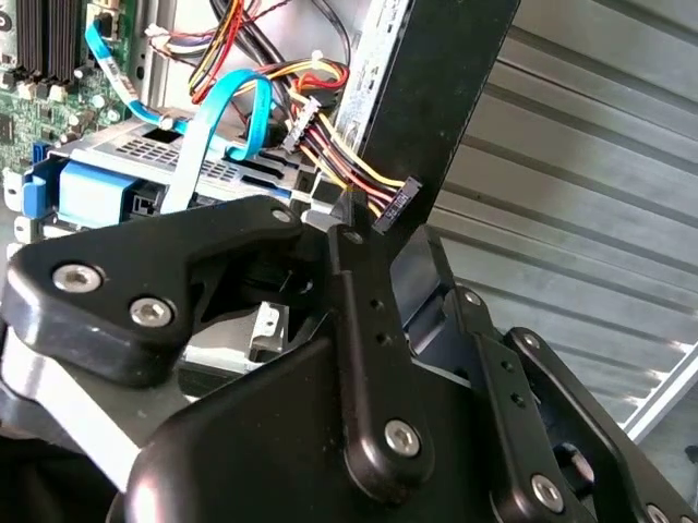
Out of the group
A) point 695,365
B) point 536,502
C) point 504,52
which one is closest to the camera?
point 536,502

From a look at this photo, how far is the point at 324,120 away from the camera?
16.4 cm

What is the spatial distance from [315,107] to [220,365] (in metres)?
0.14

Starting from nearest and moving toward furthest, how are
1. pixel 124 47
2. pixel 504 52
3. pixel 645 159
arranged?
pixel 124 47 → pixel 504 52 → pixel 645 159

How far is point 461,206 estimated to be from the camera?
368mm

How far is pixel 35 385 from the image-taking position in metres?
0.07

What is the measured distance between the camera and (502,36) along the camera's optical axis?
15.0cm

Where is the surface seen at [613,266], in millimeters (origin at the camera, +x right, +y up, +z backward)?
(247, -7, -398)

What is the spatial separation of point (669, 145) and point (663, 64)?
6.5cm

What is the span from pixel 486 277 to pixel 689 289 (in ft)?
0.66

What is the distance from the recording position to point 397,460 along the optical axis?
0.203ft

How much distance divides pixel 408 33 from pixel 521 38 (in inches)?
8.14

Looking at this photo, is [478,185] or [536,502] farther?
[478,185]

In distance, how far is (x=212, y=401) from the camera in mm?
65

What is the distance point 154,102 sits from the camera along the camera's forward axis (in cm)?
31.7

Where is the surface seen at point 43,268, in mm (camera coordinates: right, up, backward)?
(-47, -1, -67)

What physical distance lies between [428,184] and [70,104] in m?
0.27

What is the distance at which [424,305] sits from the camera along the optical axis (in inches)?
5.25

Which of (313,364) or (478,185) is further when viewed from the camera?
(478,185)

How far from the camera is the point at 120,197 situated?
191 mm

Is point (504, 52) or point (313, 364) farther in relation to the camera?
point (504, 52)

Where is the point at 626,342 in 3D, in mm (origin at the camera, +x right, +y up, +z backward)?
(287, -86, -439)

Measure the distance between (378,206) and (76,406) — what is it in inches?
4.99
